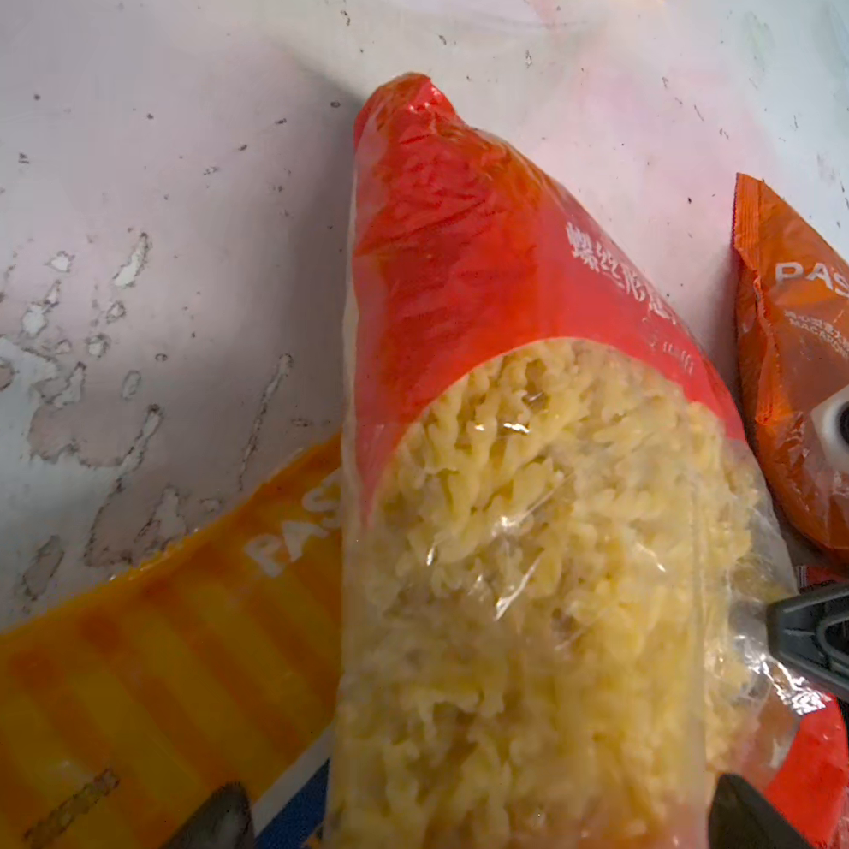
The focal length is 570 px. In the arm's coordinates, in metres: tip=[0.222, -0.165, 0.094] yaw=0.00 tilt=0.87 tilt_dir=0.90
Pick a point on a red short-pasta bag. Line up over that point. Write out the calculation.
Red short-pasta bag: at (564, 549)
Going straight down, the gripper lands at: (286, 713)
Error right in the image ≈ 0.014 m
Error up in the image ≈ 0.039 m
Image right, in the arm's axes = (cos(yaw), sin(yaw)) = (cos(0.00), sin(0.00)) = (1.000, 0.000)
Image up, in the arm's axes = (-sin(yaw), cos(yaw)) = (0.000, 1.000)
Move = error right × image right + error up × image up = 0.014 × (1.000, 0.000) + 0.039 × (0.000, 1.000) = (0.014, 0.039) m
New position = tip + move = (0.222, -0.165) + (0.014, 0.039) = (0.236, -0.126) m
Length of the move = √(0.014² + 0.039²) = 0.041 m
Lined up before the move (within 0.02 m)? 0.041 ≥ 0.02, so no
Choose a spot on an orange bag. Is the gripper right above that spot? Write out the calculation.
Orange bag: at (821, 331)
Going straight down, the gripper lands at: (286, 713)
Error right in the image ≈ 0.243 m
Error up in the image ≈ 0.149 m
Image right, in the arm's axes = (cos(yaw), sin(yaw)) = (cos(0.00), sin(0.00)) = (1.000, 0.000)
Image up, in the arm's axes = (-sin(yaw), cos(yaw)) = (0.000, 1.000)
Move = error right × image right + error up × image up = 0.243 × (1.000, 0.000) + 0.149 × (0.000, 1.000) = (0.243, 0.149) m
New position = tip + move = (0.222, -0.165) + (0.243, 0.149) = (0.465, -0.016) m
Length of the move = √(0.243² + 0.149²) = 0.285 m
Lined up (within 0.02 m)? 0.285 ≥ 0.02, so no
